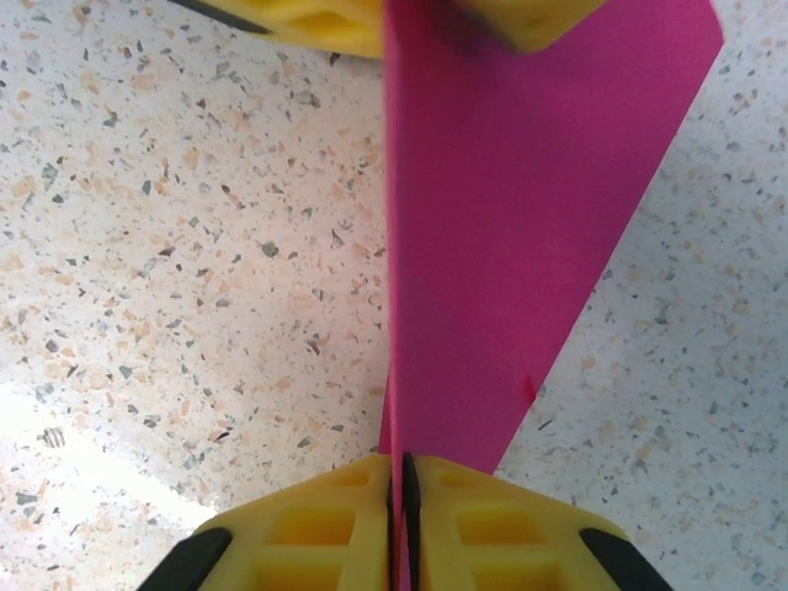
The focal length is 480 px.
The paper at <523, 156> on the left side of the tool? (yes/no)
No
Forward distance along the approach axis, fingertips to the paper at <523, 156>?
About 5.0 centimetres
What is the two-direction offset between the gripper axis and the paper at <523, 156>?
Right 2.9 centimetres, up 5.2 centimetres
